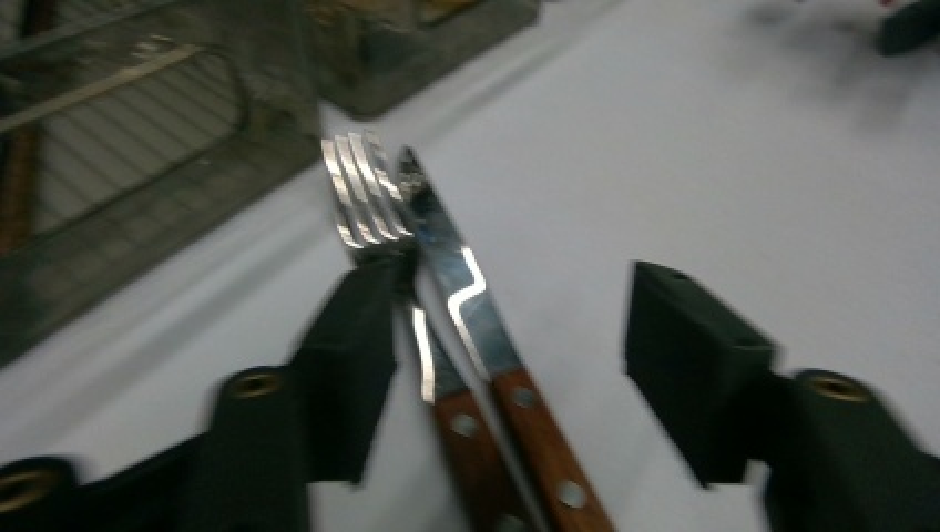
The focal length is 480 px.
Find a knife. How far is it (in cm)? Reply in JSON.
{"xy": [566, 493], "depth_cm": 12.1}
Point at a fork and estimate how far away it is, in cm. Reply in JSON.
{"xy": [377, 238], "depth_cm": 17.4}
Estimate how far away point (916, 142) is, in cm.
24.5
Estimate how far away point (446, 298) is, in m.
0.159
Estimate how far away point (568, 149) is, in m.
0.219
